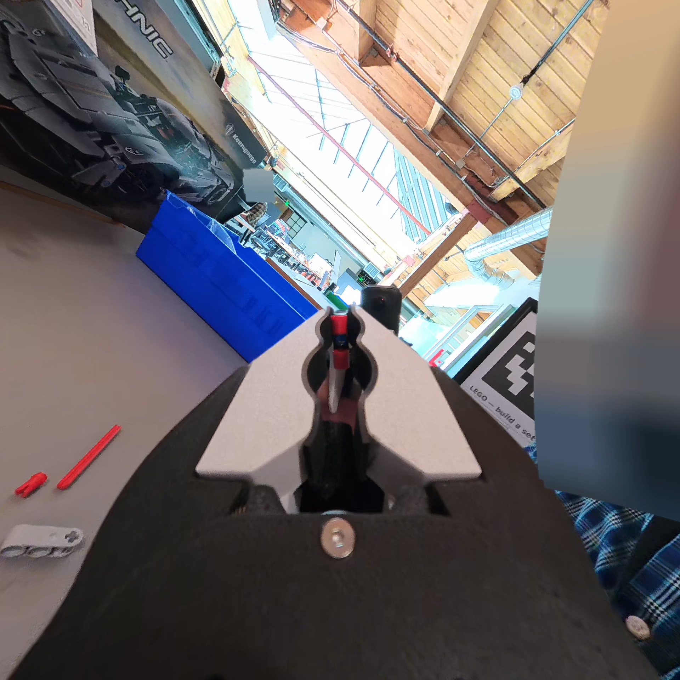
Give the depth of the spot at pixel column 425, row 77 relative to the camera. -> Approximately 345.3 cm.
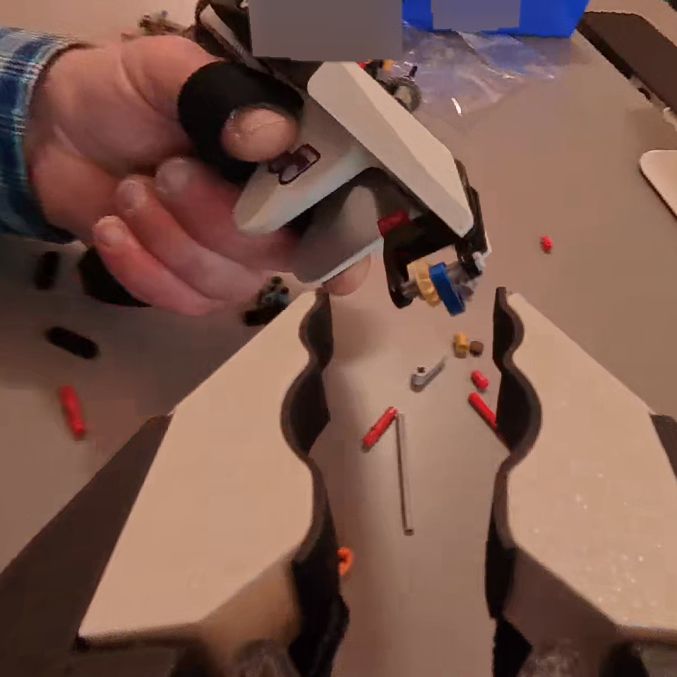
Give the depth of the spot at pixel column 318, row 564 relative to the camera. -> Approximately 7.2 cm.
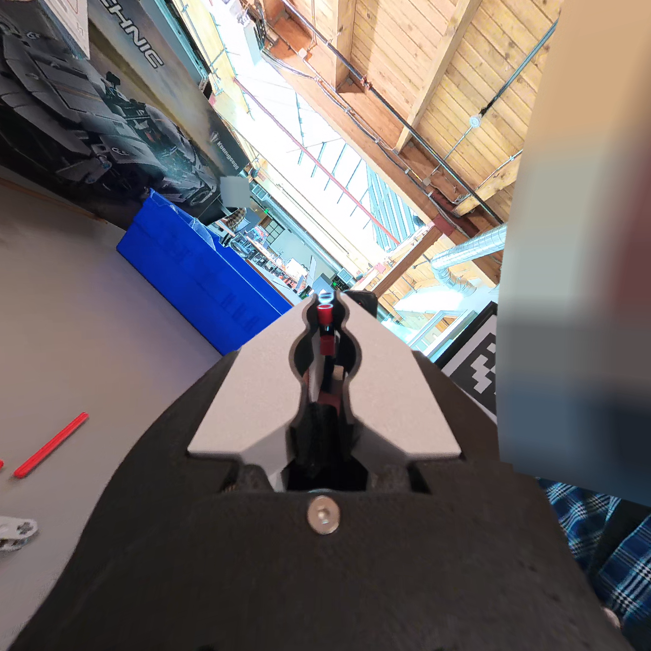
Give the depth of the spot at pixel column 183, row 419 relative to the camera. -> Approximately 7.1 cm.
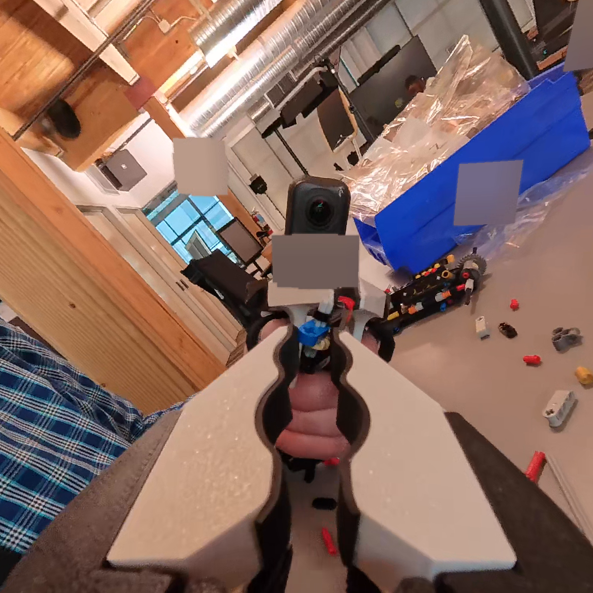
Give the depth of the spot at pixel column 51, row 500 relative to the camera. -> Approximately 22.4 cm.
